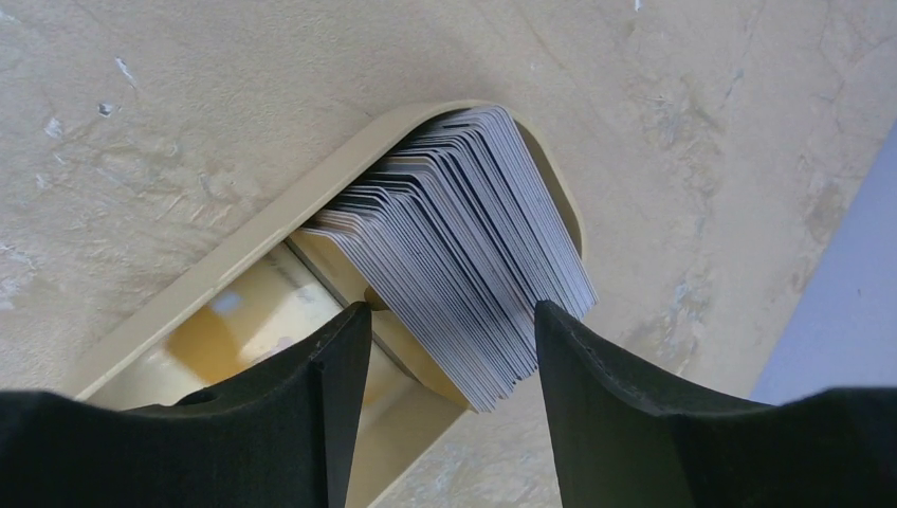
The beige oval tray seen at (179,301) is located 82 mm from the end effector's fingertips.
